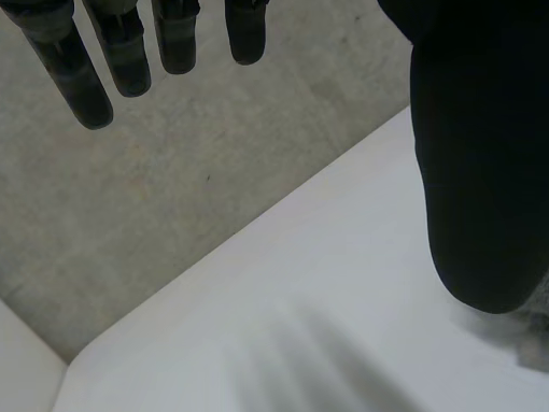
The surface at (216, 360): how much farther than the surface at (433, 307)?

10.0 cm.

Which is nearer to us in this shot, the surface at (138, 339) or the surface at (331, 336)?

The surface at (331, 336).

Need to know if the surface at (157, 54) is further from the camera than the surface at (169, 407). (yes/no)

Yes.

